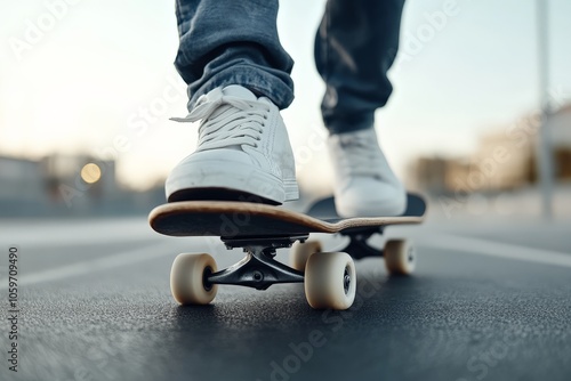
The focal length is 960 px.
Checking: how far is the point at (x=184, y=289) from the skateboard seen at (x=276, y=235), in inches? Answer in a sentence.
A straight line from the point at (x=184, y=289) to the skateboard seen at (x=276, y=235) would be 5.1 inches long.
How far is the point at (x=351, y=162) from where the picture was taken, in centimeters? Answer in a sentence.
Measured from the camera, the point at (x=351, y=162) is 143.1 centimeters away.
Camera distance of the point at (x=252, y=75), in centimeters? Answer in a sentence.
The distance between the lens and the point at (x=252, y=75) is 111.2 centimeters.
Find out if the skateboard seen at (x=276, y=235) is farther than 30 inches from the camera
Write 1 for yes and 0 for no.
1
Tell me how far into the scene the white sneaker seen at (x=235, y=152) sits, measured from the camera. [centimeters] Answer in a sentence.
The white sneaker seen at (x=235, y=152) appears at a camera distance of 103.2 centimeters.
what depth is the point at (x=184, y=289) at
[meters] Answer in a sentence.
The camera sees the point at (x=184, y=289) at a depth of 1.122 meters.
